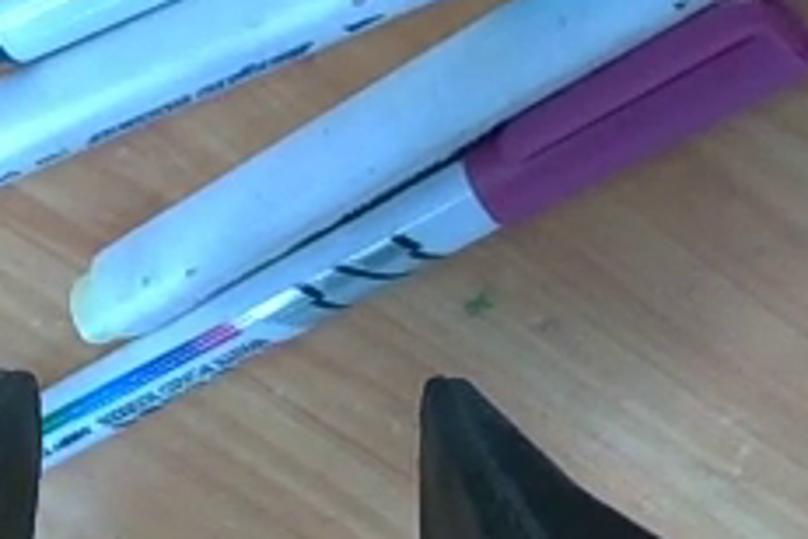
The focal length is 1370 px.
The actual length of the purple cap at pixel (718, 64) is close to 1.6 inches.
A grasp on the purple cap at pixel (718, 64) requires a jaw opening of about 0.5 inches.
